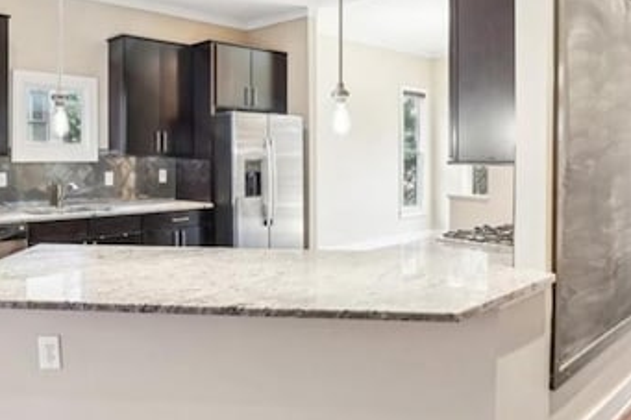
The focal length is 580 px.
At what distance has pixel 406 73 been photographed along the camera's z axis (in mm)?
8400

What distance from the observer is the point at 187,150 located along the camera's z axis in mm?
5228

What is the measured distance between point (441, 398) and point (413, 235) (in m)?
6.57

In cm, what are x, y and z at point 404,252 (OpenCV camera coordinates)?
(37, 18, 271)

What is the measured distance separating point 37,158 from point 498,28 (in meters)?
3.49

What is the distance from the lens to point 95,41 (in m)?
4.70

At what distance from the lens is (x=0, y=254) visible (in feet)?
12.0

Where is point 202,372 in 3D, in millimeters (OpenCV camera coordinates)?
(-404, 564, 2059)

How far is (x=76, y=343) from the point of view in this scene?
6.61 feet

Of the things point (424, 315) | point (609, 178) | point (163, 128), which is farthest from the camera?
point (163, 128)

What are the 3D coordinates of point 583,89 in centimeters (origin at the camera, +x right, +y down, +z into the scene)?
(115, -54, 273)

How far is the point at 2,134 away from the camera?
401 centimetres

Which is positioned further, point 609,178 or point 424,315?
point 609,178

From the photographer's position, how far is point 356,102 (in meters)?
7.49

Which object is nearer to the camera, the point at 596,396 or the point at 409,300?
the point at 409,300

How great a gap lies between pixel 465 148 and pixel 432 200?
643 cm

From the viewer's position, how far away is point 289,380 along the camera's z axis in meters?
2.07

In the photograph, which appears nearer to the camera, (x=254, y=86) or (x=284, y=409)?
(x=284, y=409)

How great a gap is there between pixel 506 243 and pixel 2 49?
11.9 ft

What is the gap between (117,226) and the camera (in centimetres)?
434

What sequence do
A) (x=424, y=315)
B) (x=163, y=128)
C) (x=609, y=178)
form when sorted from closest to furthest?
(x=424, y=315) < (x=609, y=178) < (x=163, y=128)

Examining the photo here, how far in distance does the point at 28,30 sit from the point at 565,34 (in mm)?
3774

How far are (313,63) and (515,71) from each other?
334 cm
